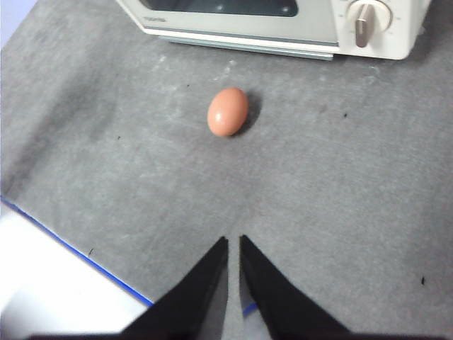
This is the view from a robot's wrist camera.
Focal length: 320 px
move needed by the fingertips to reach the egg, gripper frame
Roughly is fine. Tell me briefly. 0.00 meters left, 0.01 meters up and 0.24 meters forward in the gripper frame.
